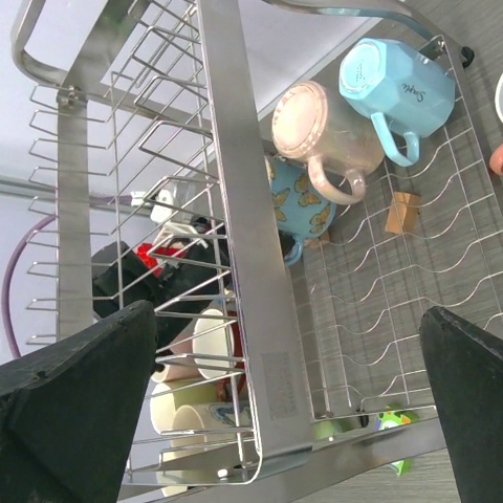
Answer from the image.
To get closer to the blue mug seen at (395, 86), which way should the gripper slide sideways in the camera's view, right or left? Answer: Right.
If one sentence says the blue mug is not left of centre and another says the blue mug is not right of centre, which sentence is wrong, the second or the first? Answer: The second.
